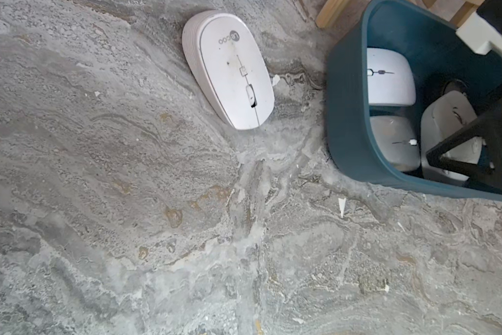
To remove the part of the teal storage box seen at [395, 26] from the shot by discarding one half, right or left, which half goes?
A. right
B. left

A. right

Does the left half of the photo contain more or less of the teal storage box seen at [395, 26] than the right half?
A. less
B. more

A. less

